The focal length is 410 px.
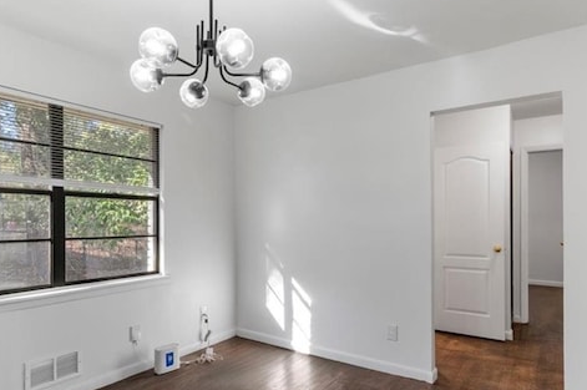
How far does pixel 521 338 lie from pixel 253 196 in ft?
10.8

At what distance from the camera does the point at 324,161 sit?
3.96m

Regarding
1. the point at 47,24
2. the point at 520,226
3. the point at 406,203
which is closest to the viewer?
the point at 47,24

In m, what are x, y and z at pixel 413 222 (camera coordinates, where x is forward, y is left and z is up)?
(3.45, -0.99, -0.23)

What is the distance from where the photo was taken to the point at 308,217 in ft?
13.3

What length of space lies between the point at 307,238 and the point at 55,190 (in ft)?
7.31

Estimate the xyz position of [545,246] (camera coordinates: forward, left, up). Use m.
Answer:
(8.02, -4.83, -0.99)

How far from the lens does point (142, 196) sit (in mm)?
3658

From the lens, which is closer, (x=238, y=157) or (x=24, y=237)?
(x=24, y=237)

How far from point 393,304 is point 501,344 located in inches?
62.5

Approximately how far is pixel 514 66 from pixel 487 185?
1745 mm

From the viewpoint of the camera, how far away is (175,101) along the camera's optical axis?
12.8 feet

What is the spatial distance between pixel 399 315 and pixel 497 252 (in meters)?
1.62

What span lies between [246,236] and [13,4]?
286cm

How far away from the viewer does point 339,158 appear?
12.7ft

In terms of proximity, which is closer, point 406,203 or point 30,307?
point 30,307

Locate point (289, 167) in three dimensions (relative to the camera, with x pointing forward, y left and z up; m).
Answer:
(4.21, 0.04, 0.28)

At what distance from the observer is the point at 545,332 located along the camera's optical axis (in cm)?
474

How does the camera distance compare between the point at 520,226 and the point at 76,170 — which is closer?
the point at 76,170

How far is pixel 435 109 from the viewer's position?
11.2 feet

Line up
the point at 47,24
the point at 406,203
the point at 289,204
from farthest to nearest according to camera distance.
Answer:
the point at 289,204 → the point at 406,203 → the point at 47,24

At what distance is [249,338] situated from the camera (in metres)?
4.42

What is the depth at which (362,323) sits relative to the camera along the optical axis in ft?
12.1
